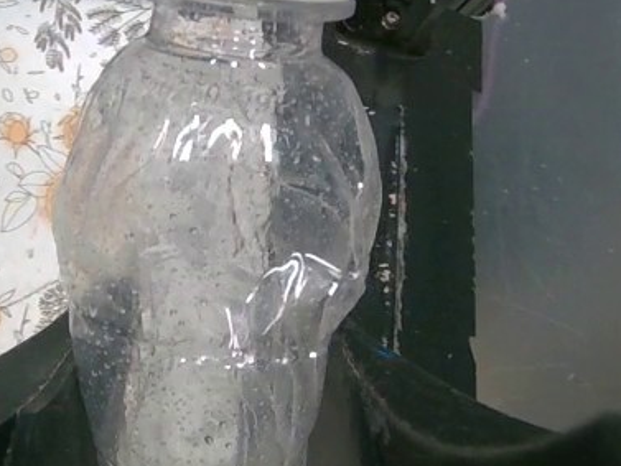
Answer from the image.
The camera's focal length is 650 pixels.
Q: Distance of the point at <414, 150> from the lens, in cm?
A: I'd estimate 44.5 centimetres.
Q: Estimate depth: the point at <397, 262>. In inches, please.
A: Approximately 16.3 inches.
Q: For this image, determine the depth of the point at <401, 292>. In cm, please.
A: It's 40.9 centimetres away.
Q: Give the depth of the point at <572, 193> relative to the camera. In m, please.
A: It's roughly 0.493 metres from the lens.
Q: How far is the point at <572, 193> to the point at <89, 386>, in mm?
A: I get 458 millimetres.
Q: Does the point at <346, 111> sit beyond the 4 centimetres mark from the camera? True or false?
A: true
